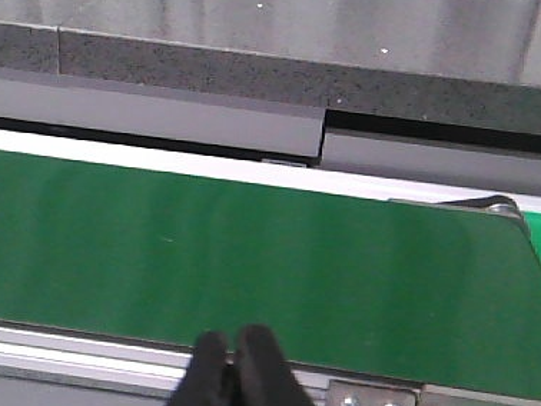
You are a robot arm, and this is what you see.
dist the point at (x=264, y=292) to the point at (x=384, y=216) in meters? Just the number.
Answer:
0.11
From where this photo was taken, how far away is the point at (x=138, y=262) in meters? Just the number.
Answer:
0.33
The point at (x=264, y=292) is how far from the camera in meters? Just the number.
Answer:
0.32
If I'm looking through this camera, how far away is the point at (x=384, y=216) in meters? Just the number.
Answer:
0.39
Check whether the distance from the camera to the point at (x=296, y=179) exceeds 0.25 metres. True or false?
Answer:
True.
Tell me: the point at (x=193, y=315) or the point at (x=291, y=169), which is nearer the camera?
Answer:
point at (x=193, y=315)
What's the distance from my viewpoint to the point at (x=291, y=312) in meters? Just the number.
Answer:
0.31
Estimate the distance that separates the point at (x=296, y=179) and the point at (x=291, y=169). (Unit: meters) Just the number.
Answer:
0.02
